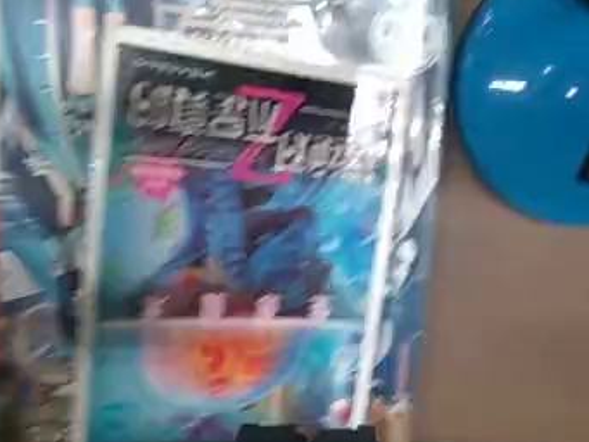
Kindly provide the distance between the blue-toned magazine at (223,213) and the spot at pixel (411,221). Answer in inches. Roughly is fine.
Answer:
4 inches
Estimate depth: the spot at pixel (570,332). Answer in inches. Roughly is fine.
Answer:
14 inches
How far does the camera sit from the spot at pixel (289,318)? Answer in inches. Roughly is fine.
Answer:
13 inches
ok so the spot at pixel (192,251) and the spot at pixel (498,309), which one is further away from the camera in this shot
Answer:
the spot at pixel (498,309)
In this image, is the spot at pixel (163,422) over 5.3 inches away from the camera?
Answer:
yes
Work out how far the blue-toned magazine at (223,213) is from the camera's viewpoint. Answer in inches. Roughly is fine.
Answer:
12 inches
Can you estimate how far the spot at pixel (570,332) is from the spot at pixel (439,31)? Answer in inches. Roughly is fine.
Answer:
7 inches
